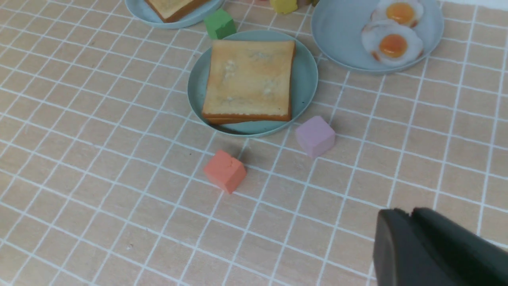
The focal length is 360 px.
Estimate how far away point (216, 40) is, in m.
0.52
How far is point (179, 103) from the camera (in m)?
0.54
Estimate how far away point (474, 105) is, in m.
0.47
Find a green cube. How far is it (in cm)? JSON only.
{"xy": [220, 24], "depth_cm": 55.7}
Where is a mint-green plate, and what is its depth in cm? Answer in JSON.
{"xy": [305, 80], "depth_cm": 51.8}
